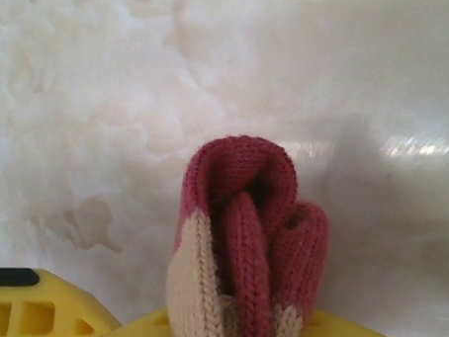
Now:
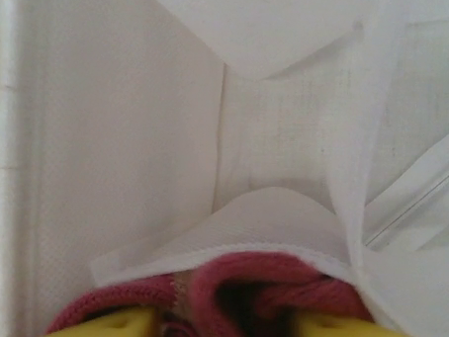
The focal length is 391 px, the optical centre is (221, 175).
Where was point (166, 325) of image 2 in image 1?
moved
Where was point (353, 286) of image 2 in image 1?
moved
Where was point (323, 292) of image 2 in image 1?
moved
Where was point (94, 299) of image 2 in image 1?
moved
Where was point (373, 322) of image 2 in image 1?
on the gripper
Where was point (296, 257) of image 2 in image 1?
moved
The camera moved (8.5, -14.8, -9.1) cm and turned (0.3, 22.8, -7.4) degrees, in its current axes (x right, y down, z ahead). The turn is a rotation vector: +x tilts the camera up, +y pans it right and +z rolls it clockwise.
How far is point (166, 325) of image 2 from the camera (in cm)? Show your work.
Same point in image 1: it moved, so can't triangulate
Estimated depth ≈ 8.8 cm
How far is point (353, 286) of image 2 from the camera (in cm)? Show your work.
Same point in image 1: it moved, so can't triangulate
Estimated depth ≈ 7.9 cm
